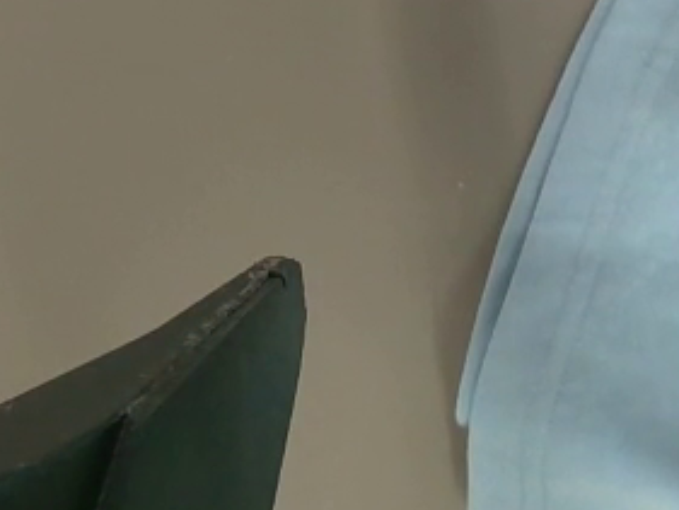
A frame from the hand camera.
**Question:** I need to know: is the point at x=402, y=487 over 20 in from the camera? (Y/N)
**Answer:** N

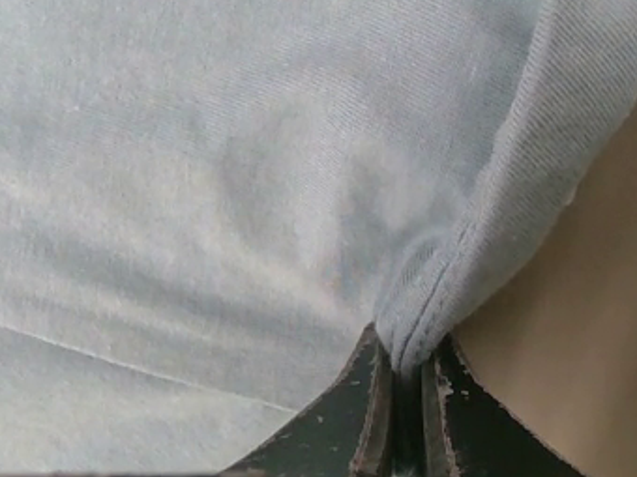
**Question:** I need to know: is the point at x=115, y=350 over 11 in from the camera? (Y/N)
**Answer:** N

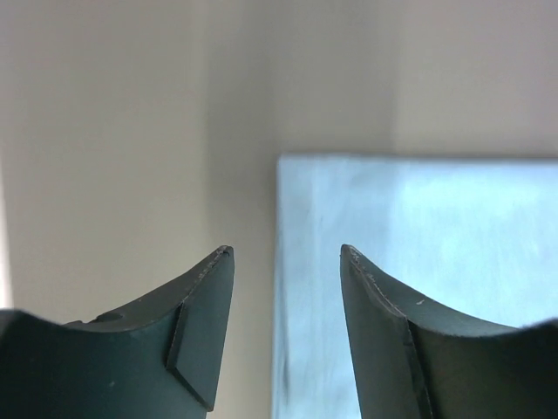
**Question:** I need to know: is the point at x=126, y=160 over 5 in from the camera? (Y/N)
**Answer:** Y

